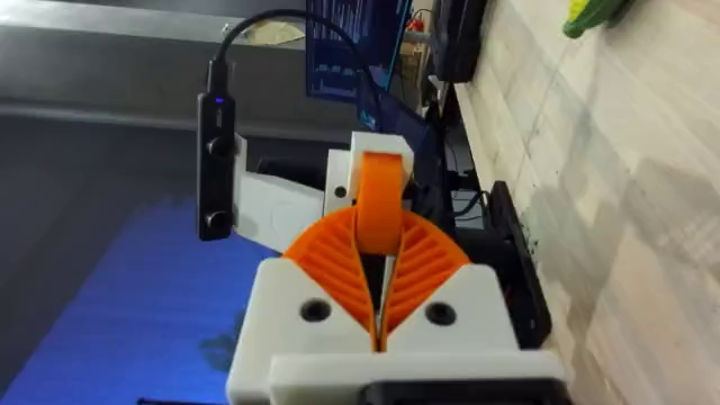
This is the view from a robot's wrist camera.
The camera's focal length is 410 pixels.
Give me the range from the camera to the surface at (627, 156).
Estimated at 263 millimetres.
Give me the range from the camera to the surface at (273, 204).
Estimated at 310 millimetres.
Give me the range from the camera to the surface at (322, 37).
Estimated at 1176 millimetres.
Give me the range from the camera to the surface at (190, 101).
Estimated at 2086 millimetres.
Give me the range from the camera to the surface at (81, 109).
Estimated at 2166 millimetres.
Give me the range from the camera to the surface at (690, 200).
Estimated at 211 millimetres.
